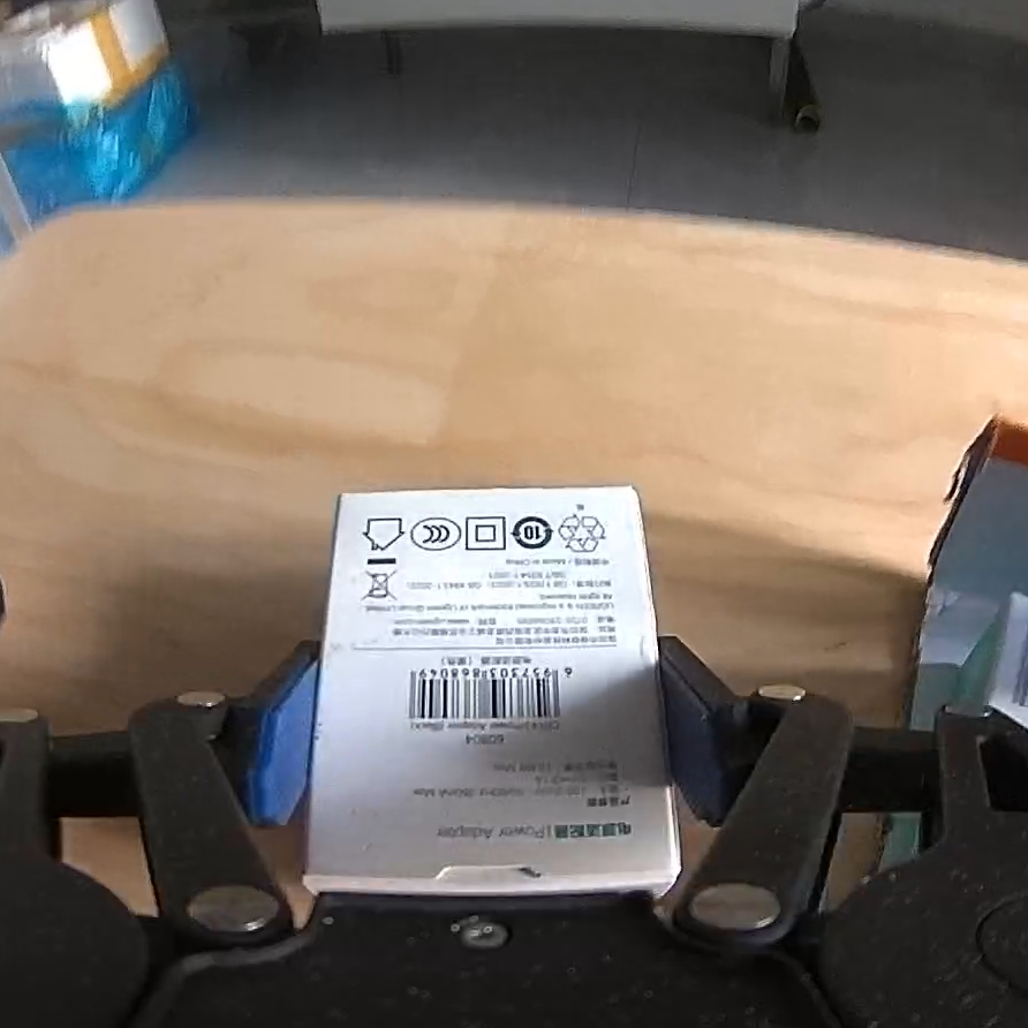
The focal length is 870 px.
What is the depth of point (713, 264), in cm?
26.3
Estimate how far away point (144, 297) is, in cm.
28.6
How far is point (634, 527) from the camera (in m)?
0.140
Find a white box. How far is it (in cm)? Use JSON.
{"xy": [488, 745], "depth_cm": 11.6}
